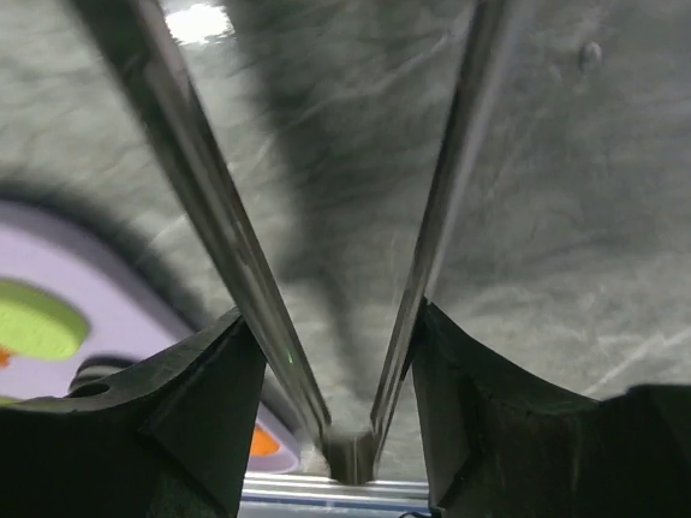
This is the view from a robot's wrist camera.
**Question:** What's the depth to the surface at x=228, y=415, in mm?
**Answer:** 107

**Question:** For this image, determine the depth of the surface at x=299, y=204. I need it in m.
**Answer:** 0.128

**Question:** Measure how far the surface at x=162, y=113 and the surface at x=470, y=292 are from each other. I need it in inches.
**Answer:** 4.0

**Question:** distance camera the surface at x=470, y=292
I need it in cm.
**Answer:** 14.9

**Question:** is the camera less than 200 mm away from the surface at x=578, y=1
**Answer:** Yes.

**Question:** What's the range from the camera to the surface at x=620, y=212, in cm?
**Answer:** 11.6

